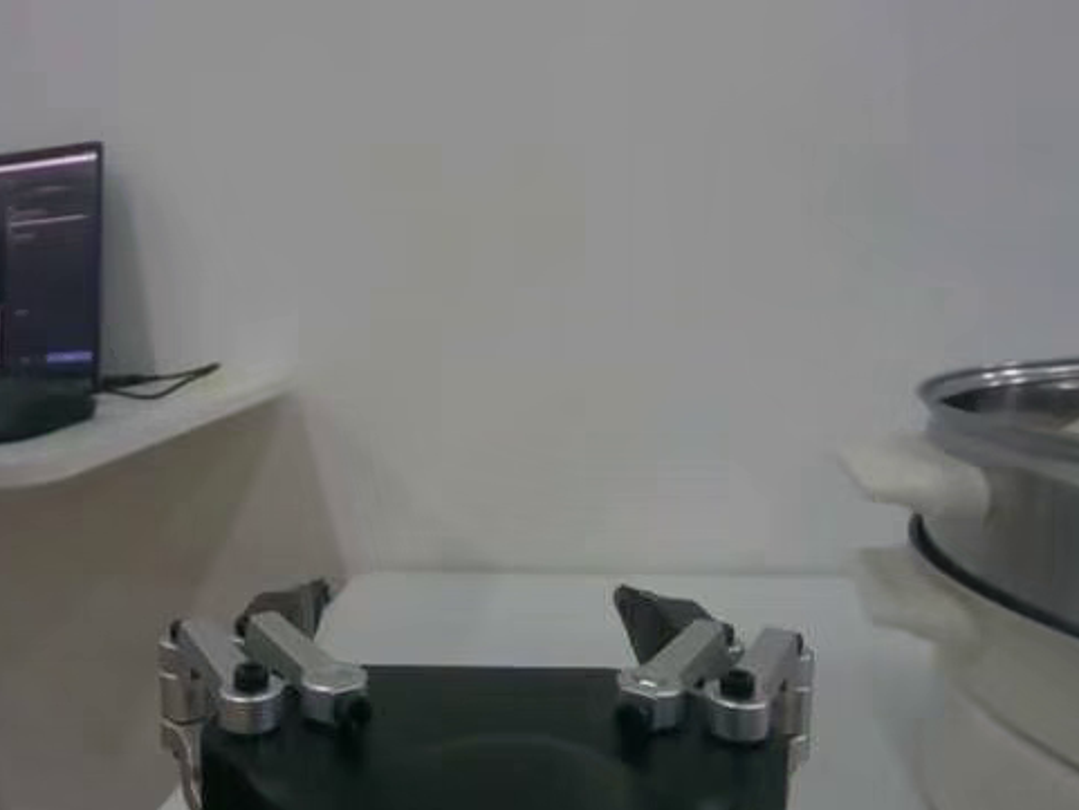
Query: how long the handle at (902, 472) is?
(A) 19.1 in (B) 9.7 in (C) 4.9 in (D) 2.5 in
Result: (D) 2.5 in
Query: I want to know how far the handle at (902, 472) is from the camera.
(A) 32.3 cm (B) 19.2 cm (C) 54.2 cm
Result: (A) 32.3 cm
